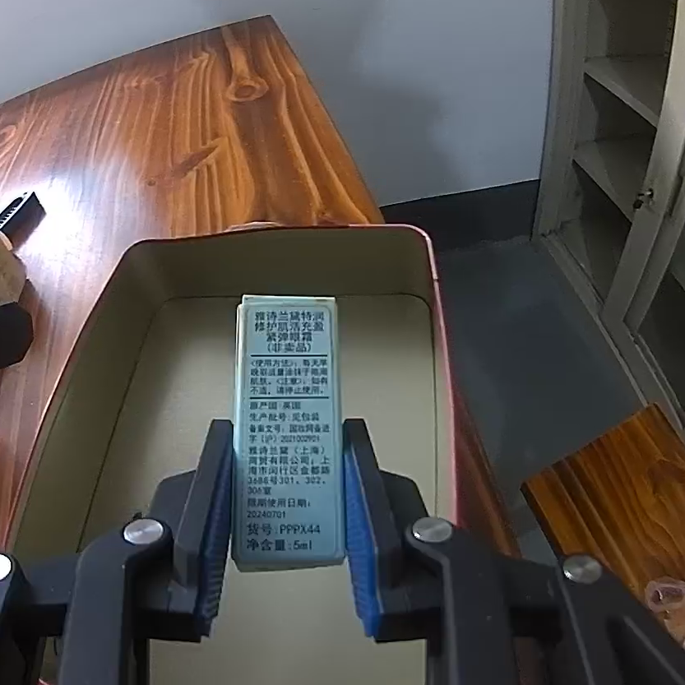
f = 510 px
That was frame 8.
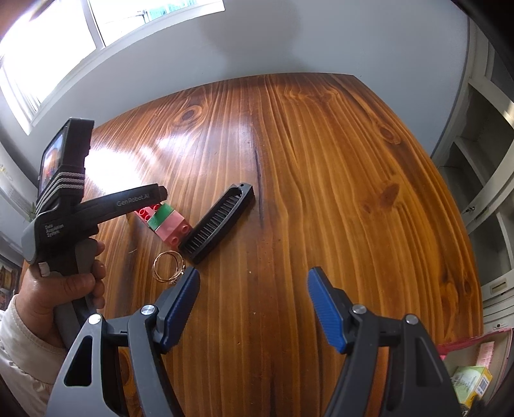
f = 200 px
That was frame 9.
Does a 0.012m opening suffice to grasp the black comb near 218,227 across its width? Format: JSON {"answer": false}
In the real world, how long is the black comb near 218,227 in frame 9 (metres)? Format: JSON {"answer_m": 0.103}
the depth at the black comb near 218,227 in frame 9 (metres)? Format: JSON {"answer_m": 0.193}
